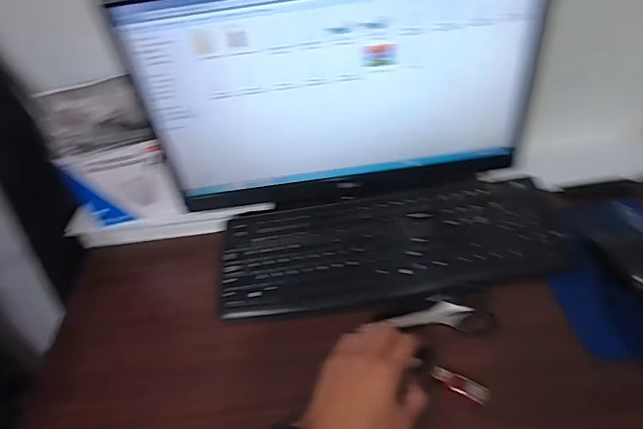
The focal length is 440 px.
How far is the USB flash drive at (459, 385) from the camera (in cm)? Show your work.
Edge pixels: (431, 370), (489, 398)
Real size ≈ 6.6 cm
Size in the image = √((489 − 431)² + (398 − 370)²) = 64 px
Distance = focal length × real size ÷ size in the image = 440 × 6.6 ÷ 64 = 45.4 cm
